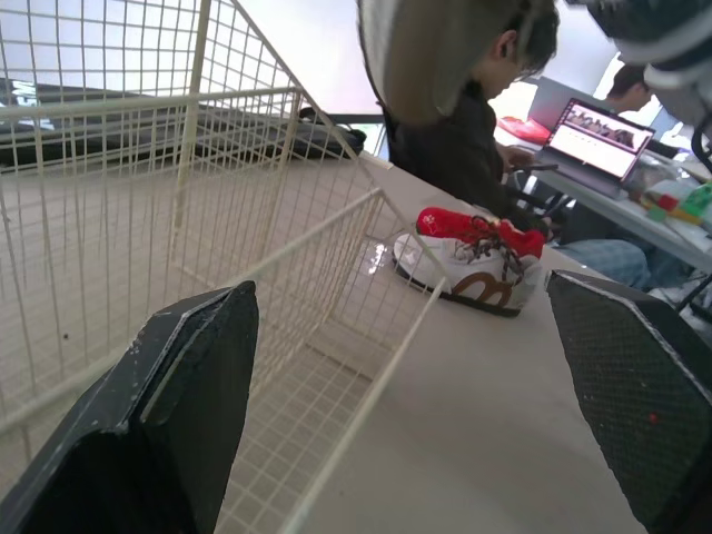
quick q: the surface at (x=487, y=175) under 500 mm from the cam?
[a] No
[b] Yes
[a] No
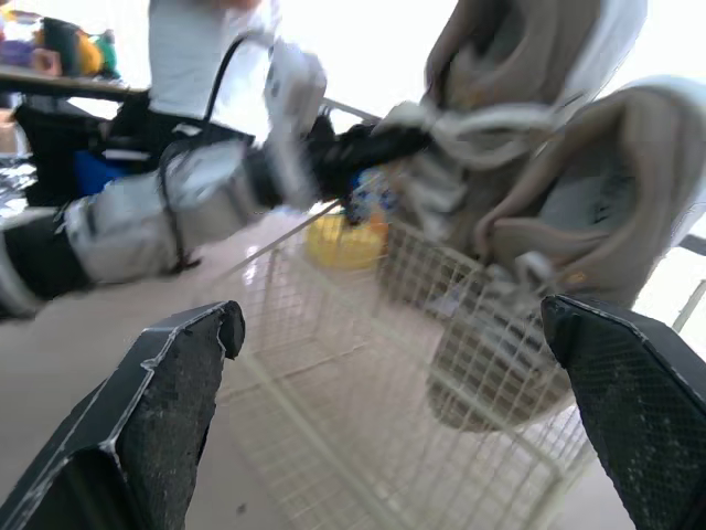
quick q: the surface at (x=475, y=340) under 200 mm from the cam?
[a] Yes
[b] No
[b] No
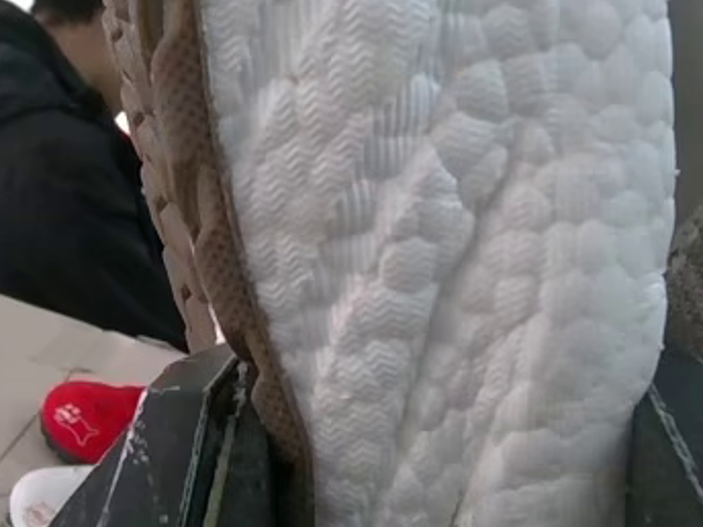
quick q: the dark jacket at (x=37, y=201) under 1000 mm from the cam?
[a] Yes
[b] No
[a] Yes
